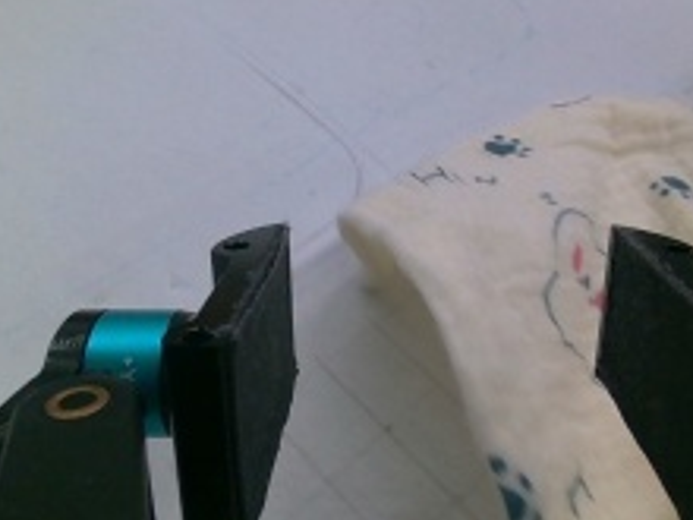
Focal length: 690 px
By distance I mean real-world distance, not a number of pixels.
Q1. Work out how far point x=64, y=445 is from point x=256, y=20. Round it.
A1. ~0.24 m.

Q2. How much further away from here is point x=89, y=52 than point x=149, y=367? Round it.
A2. ~0.17 m.

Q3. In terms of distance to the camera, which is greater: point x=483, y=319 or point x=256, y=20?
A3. Point x=256, y=20.

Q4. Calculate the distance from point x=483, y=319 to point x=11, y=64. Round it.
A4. ~0.18 m.

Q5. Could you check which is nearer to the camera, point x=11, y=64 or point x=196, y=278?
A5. Point x=196, y=278.

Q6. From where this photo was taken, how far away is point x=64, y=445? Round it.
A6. ~0.06 m.

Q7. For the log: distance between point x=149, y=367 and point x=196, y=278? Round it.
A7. ~0.12 m.

